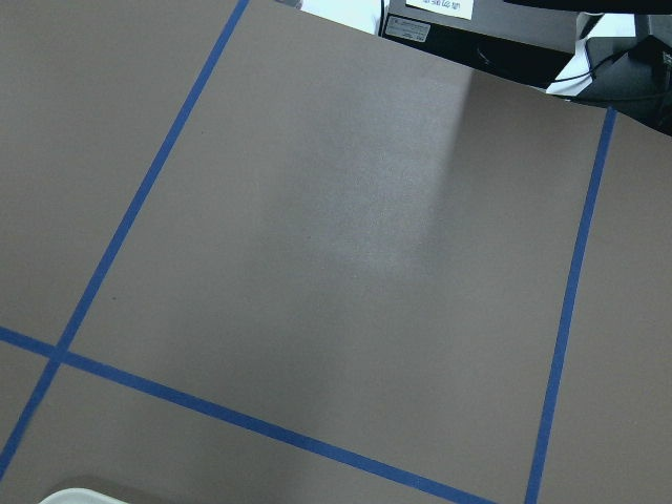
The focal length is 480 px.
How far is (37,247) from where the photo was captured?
16.39 inches

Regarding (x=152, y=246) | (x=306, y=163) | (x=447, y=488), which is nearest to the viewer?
(x=447, y=488)

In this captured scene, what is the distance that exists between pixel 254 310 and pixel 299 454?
12.2cm

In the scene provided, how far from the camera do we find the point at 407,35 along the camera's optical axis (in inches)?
23.26

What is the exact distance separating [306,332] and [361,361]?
0.054 m

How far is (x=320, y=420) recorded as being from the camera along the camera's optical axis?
395mm

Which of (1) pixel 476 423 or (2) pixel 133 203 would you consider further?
(2) pixel 133 203

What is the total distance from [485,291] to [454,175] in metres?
0.116

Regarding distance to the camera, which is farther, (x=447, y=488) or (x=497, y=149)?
(x=497, y=149)

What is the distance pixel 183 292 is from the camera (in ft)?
1.364

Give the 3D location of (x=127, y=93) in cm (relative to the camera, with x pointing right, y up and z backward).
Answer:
(-20.1, 15.0, -46.6)

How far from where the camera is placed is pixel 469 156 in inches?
18.78

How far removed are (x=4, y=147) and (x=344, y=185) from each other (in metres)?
0.312

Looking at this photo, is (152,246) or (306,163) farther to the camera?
(306,163)

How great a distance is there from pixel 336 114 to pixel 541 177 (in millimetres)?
211

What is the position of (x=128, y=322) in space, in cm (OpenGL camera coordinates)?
(-17.3, -6.1, -40.5)

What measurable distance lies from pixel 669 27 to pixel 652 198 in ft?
0.911

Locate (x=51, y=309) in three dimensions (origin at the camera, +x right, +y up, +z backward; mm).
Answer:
(-237, -49, -402)

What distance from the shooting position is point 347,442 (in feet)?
1.287

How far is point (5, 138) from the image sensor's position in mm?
442

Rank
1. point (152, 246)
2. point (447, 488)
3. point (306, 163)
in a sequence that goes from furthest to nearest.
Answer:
point (306, 163)
point (152, 246)
point (447, 488)

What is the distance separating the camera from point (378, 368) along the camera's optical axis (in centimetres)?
41.1

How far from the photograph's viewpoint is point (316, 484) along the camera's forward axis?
0.381 metres
